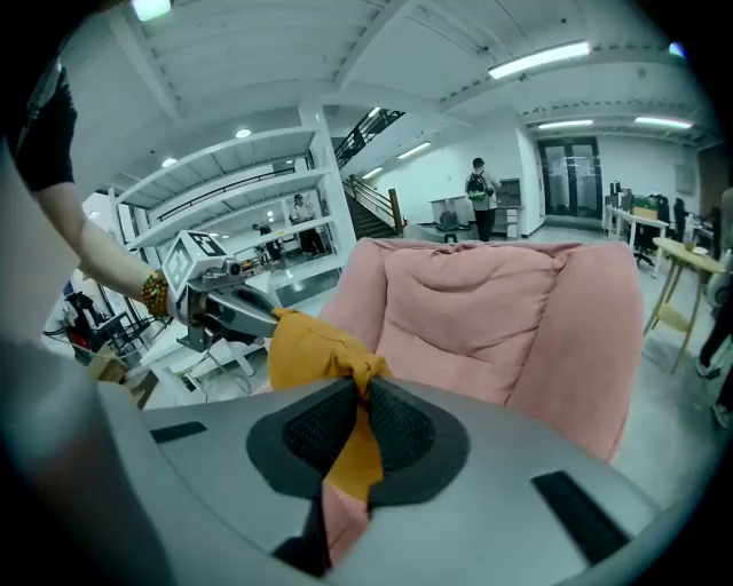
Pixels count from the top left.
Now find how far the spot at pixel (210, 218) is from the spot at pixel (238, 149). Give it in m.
approx 0.792 meters
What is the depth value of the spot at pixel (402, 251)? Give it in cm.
Roughly 43.2 centimeters.
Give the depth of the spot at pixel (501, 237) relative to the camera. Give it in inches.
It's 124.8 inches away.
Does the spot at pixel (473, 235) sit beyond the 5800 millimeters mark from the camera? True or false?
false
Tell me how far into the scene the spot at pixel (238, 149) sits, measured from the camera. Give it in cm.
I'd say 104.4 centimeters.
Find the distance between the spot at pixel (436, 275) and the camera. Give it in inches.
Roughly 13.5 inches.
